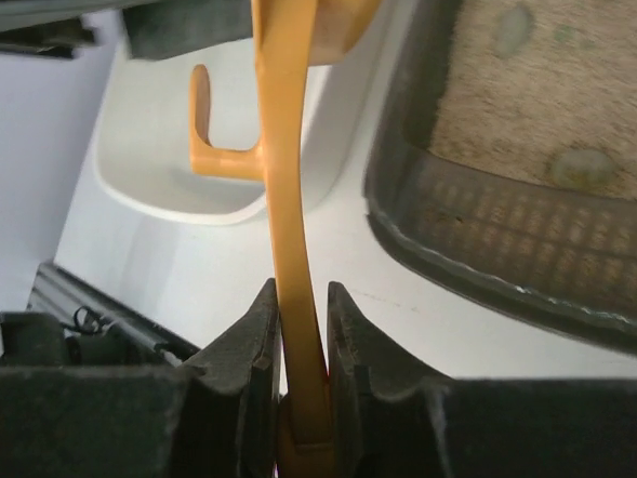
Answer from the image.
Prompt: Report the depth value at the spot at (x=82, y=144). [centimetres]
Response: 72.7

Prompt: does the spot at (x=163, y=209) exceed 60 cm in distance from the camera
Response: no

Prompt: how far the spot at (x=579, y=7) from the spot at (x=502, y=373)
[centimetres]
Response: 25.4

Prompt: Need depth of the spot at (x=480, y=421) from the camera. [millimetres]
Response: 32

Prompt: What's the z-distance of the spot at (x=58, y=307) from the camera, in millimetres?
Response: 657

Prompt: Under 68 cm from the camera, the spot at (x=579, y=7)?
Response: yes

